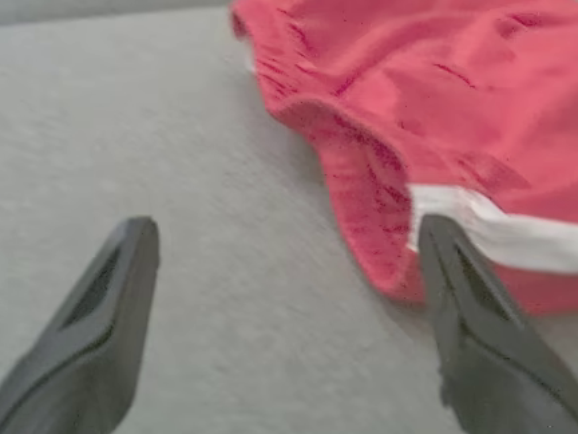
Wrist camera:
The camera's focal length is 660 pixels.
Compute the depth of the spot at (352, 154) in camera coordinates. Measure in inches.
9.3 in
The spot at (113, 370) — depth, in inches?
3.0 in
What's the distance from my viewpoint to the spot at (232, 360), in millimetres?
177 mm
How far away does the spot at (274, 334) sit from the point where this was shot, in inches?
7.3 in
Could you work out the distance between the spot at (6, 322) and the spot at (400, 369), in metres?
0.109 m
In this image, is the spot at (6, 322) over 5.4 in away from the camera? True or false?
true
